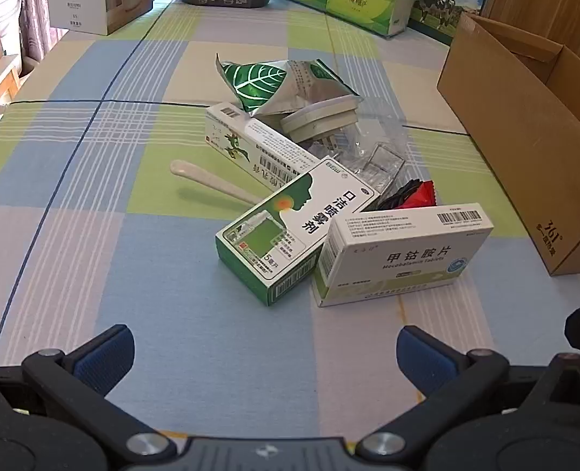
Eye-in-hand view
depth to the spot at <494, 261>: 13 in
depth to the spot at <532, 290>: 13 in
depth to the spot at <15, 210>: 11 in
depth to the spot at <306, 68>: 16 in
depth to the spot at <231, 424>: 9 in
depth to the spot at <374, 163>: 15 in
